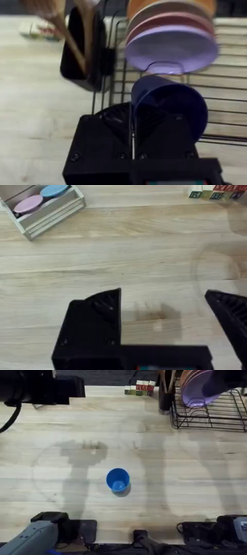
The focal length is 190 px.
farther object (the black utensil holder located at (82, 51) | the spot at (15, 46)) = spot at (15, 46)
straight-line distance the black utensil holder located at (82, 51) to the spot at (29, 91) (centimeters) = 17.6
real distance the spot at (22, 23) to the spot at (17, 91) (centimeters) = 17.0
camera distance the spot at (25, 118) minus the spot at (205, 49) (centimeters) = 9.0
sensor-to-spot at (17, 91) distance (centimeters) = 45.7
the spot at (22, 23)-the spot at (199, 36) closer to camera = spot at (199, 36)
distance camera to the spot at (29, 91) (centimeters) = 45.5
